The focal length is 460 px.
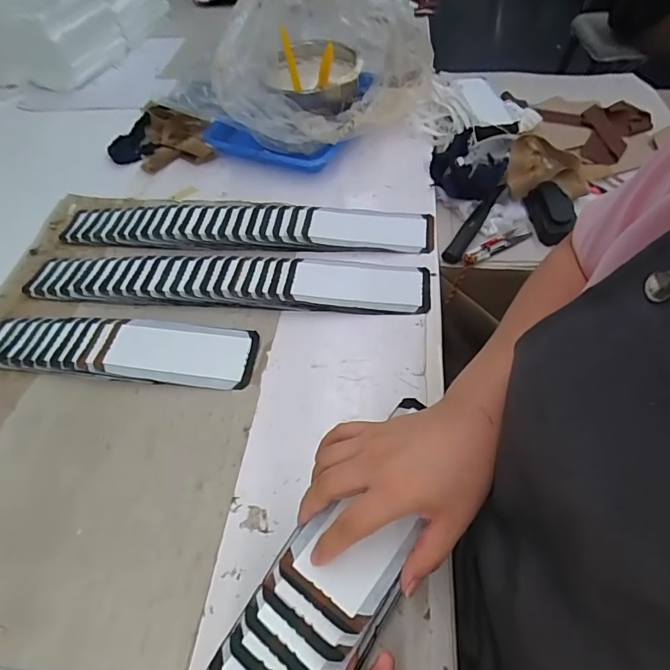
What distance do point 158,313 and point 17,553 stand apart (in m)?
0.26

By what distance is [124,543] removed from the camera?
394mm

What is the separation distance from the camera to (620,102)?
759mm

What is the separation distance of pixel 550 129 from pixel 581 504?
682 mm

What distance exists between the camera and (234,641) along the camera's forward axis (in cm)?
29.5

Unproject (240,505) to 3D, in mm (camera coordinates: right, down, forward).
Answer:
(-82, 148, 402)

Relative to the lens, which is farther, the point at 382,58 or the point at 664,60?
the point at 664,60

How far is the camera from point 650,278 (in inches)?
8.48

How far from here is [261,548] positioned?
38.1cm

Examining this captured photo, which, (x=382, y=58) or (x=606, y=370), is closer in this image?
(x=606, y=370)

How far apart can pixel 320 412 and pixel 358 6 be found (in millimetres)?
665

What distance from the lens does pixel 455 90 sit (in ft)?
2.33

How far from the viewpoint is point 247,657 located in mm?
287

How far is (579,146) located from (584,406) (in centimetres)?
61.5

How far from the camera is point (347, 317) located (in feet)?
1.69

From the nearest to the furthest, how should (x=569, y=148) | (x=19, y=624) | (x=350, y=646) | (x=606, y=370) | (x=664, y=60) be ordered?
(x=606, y=370) < (x=350, y=646) < (x=19, y=624) < (x=569, y=148) < (x=664, y=60)

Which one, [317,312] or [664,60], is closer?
[317,312]

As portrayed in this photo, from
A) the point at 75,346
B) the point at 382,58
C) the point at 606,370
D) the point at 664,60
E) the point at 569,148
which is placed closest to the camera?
the point at 606,370

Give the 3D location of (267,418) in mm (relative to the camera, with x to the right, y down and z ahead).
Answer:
(-66, 82, 450)

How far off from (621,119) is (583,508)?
753 mm

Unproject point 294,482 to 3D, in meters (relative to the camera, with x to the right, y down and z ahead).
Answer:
(-0.036, 0.131, 0.411)

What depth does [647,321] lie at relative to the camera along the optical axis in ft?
0.70

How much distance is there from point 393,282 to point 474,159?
292 millimetres
